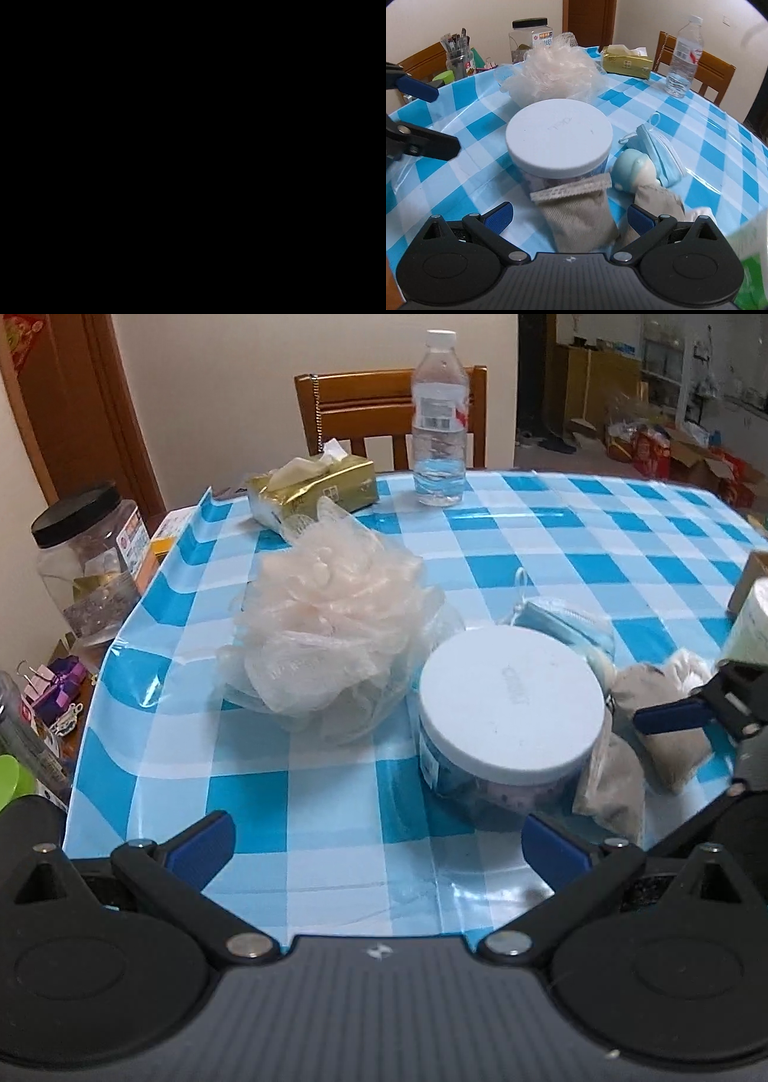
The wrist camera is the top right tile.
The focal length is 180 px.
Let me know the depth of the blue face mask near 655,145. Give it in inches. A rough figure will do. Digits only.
8
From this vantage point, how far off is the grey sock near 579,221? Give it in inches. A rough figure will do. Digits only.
6
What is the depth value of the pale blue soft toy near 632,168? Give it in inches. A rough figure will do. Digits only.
6
